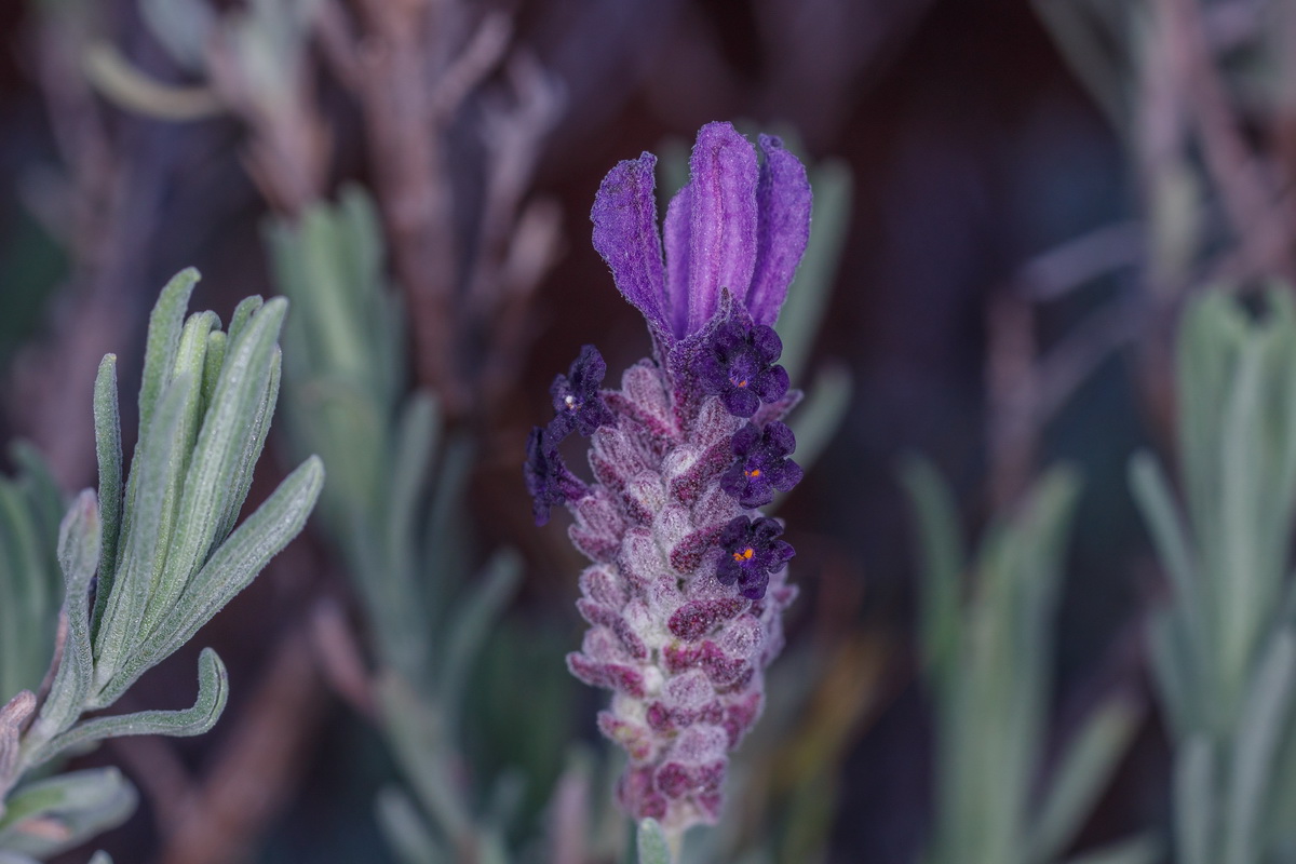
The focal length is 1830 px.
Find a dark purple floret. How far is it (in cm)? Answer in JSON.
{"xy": [547, 475], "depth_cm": 11.5}
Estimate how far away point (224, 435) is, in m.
0.110
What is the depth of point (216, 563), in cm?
11.4
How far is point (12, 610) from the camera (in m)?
0.133
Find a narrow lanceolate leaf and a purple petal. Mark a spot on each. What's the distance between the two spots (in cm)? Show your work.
Narrow lanceolate leaf: pixel (219, 456), depth ~ 11.1 cm
Purple petal: pixel (719, 219), depth ~ 11.2 cm
Gap in the image plane ~ 3.4 cm
Depth gap = 11.2 - 11.1 = 0.1 cm
Straight-line distance = sqrt(gap in the image plane**2 + depth gap**2) = sqrt(3.4**2 + 0.1**2) = 3.4 cm
